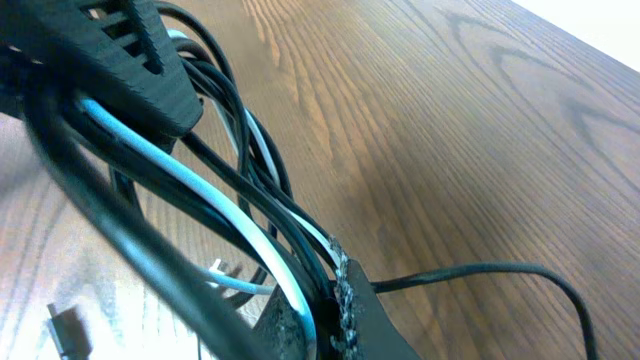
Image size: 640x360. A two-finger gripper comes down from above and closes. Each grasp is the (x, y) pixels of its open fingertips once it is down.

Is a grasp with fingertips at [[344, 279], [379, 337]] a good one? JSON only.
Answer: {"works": false, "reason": "misses"}

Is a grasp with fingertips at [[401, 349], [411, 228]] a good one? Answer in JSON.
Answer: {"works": false, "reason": "slips"}

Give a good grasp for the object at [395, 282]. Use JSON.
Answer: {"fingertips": [[346, 297], [465, 268]]}

